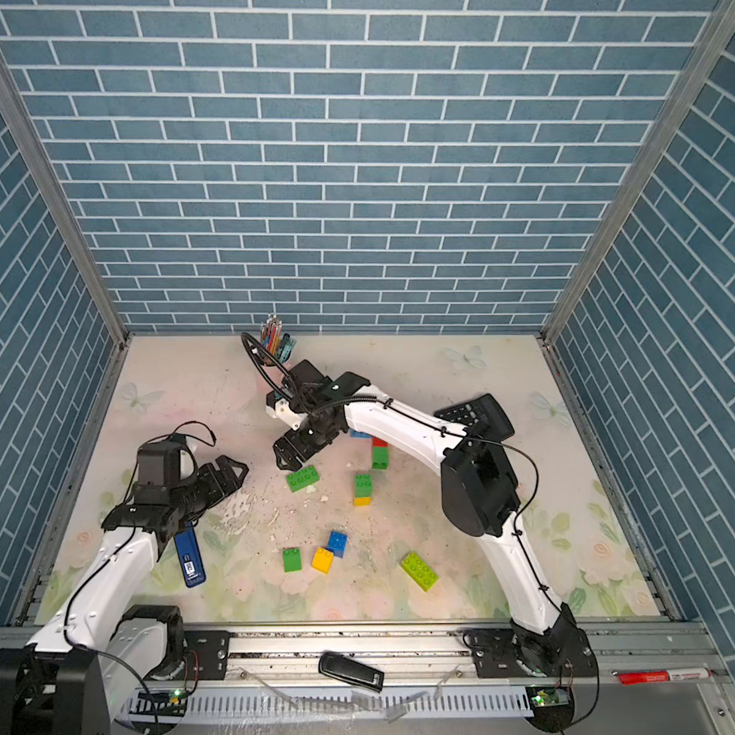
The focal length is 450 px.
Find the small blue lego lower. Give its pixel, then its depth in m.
(337, 541), 0.839 m
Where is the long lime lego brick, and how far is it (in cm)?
(416, 566), 83.6 cm
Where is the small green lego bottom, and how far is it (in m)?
(292, 556), 0.838 m
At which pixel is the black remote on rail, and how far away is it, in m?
(338, 665), 0.713 m
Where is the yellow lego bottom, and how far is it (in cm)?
(322, 560), 83.7 cm
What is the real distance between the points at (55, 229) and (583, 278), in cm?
123.5
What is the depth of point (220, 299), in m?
1.18
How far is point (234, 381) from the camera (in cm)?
113.1
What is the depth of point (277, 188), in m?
0.95
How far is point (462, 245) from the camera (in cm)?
106.1
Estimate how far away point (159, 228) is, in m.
1.02
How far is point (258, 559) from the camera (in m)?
0.86
